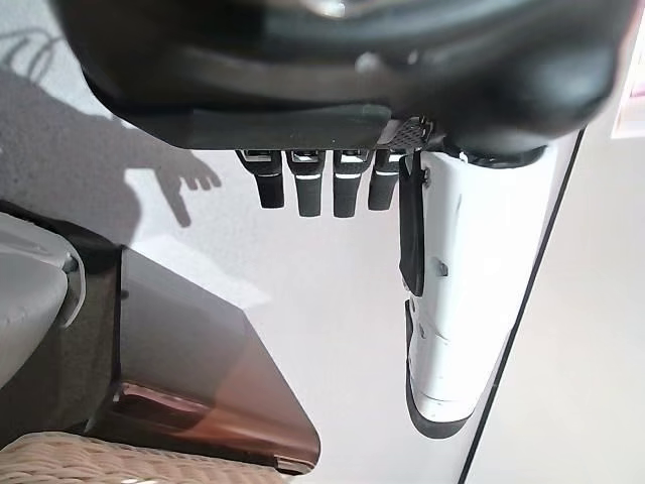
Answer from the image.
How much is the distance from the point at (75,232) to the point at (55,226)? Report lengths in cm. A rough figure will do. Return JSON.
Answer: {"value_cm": 3}
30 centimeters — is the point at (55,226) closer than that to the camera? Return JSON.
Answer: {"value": false}
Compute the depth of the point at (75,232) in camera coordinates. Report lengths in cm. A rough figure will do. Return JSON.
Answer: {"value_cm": 54}
